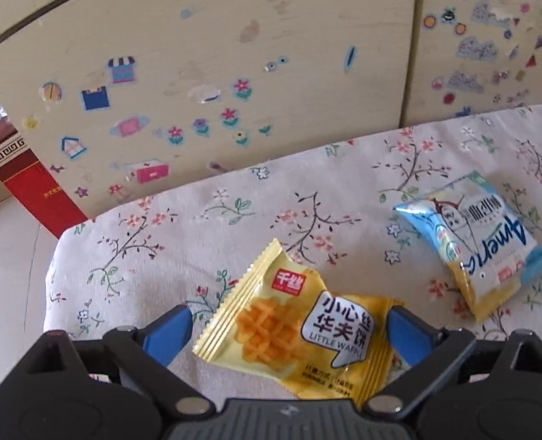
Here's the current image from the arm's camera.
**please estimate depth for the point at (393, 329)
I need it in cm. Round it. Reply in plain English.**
About 11 cm.

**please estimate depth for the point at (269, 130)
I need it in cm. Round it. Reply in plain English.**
About 22 cm.

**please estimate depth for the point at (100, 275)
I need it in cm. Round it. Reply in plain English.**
About 19 cm.

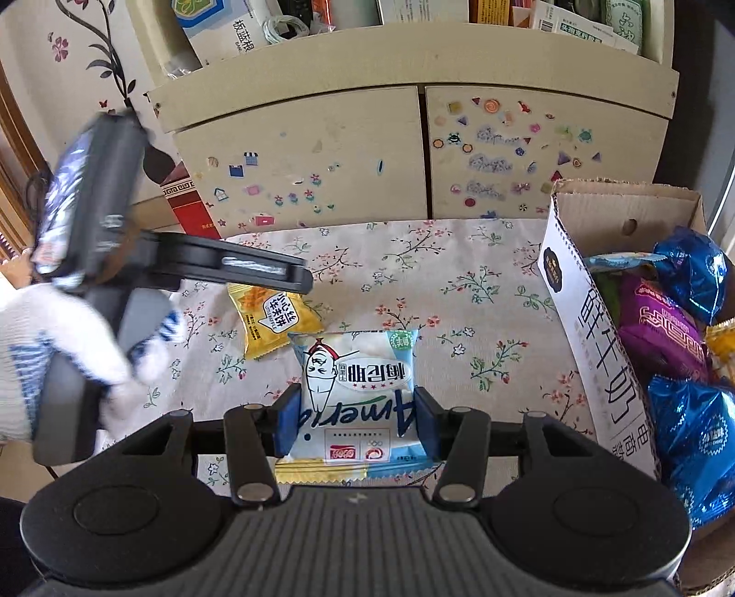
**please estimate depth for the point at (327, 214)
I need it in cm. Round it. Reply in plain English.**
About 37 cm.

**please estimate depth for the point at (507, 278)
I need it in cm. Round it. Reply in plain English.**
About 28 cm.

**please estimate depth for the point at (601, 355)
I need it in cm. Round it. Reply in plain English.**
About 17 cm.

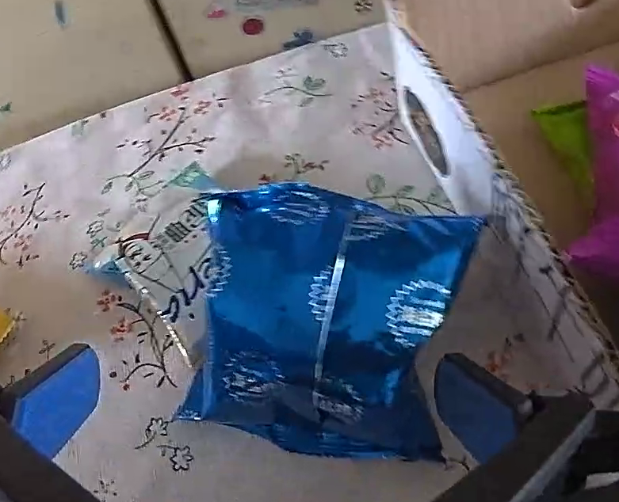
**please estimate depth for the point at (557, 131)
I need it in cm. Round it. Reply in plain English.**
About 21 cm.

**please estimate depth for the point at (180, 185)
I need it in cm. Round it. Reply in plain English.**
About 24 cm.

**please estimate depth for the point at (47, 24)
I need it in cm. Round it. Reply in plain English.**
About 26 cm.

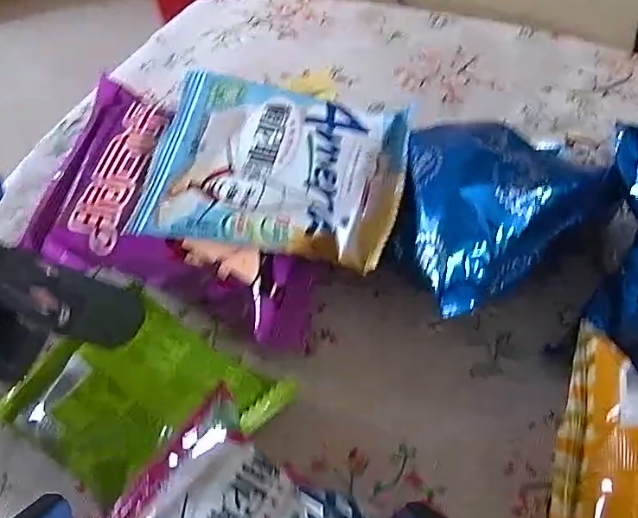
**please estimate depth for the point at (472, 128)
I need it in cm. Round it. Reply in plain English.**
About 21 cm.

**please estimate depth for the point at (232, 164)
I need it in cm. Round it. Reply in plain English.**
About 21 cm.

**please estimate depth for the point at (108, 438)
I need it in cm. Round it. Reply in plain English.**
About 19 cm.

